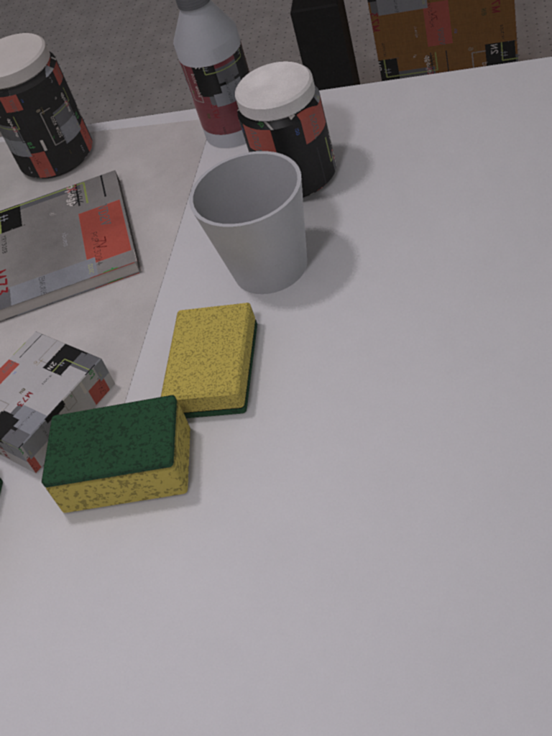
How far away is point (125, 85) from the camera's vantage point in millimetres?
2880

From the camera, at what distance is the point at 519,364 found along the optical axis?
0.680m

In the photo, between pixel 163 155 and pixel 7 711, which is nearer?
pixel 7 711

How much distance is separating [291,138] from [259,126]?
2.7 centimetres

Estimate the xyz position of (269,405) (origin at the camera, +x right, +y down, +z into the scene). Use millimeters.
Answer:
(-4, 26, 708)

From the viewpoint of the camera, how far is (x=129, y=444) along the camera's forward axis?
663 millimetres

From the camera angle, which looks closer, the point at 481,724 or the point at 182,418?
the point at 481,724

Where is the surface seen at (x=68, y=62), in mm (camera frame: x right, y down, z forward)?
(-638, -942, 3054)

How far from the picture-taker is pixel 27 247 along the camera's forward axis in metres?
0.876

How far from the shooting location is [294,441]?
68.1 cm

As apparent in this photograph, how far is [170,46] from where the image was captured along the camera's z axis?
297.0 cm

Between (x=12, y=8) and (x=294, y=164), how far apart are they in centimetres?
299.8

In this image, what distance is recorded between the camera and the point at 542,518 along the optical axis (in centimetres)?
59.8

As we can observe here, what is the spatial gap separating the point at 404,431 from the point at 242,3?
8.683 feet

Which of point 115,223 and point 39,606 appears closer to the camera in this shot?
point 39,606

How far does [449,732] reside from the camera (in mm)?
528

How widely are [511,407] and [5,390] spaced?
0.365m
